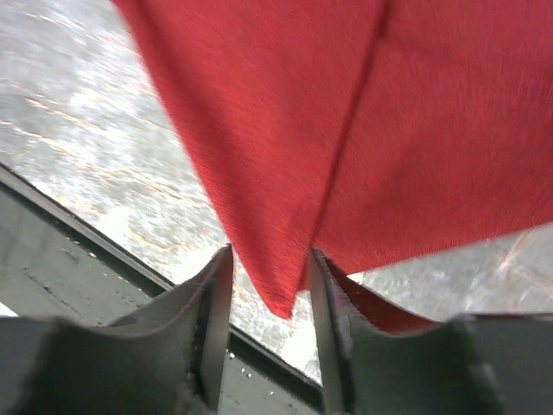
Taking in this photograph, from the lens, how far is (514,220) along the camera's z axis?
0.152 metres

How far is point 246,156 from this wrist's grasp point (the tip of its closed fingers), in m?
0.064

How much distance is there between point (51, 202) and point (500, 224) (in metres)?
0.302

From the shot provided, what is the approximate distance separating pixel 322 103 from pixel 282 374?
0.187 meters

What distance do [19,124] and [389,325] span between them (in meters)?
0.296

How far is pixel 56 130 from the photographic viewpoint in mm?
241

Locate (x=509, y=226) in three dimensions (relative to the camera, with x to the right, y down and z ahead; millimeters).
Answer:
(108, 9, 154)

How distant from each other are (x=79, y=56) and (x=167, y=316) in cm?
21.2

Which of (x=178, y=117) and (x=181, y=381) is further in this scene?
(x=178, y=117)

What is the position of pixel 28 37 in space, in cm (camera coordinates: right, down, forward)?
(-16.6, -11.5, 22.5)

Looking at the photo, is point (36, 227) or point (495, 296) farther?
point (36, 227)

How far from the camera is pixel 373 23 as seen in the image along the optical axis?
156 millimetres

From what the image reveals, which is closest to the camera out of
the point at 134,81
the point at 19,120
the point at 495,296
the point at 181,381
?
the point at 181,381

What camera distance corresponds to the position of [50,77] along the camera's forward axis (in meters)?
0.229

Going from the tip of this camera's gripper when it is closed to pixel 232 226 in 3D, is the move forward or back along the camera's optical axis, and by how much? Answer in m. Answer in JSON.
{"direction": "forward", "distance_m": 0.047}

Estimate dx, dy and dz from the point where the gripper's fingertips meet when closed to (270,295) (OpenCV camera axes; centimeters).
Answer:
(-0.1, 3.1, 5.1)

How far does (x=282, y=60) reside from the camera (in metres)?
0.171

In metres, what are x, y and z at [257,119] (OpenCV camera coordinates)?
(-0.010, -0.048, 0.182)

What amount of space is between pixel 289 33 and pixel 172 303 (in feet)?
0.464

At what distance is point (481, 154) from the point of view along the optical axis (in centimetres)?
15.2

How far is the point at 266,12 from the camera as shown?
16.8 centimetres

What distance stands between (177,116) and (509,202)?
0.567ft

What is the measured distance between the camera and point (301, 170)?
0.181 meters

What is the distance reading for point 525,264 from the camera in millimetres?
168

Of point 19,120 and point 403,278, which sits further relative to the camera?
point 19,120

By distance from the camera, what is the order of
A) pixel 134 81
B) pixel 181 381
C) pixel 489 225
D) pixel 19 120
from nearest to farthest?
pixel 181 381 → pixel 489 225 → pixel 134 81 → pixel 19 120

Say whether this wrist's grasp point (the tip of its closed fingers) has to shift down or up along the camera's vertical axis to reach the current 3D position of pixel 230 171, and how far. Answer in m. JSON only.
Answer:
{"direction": "up", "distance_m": 0.041}
